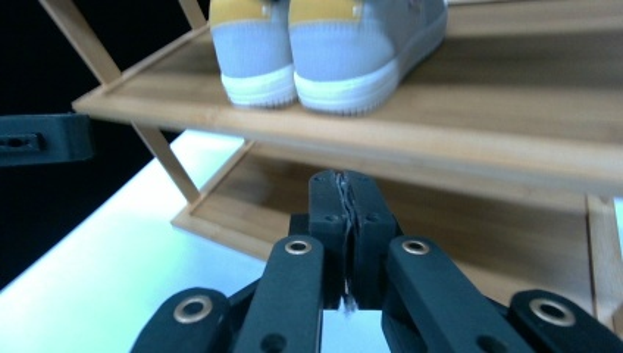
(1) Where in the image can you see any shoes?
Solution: (331, 50)
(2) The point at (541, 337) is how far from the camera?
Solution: 2.0 in.
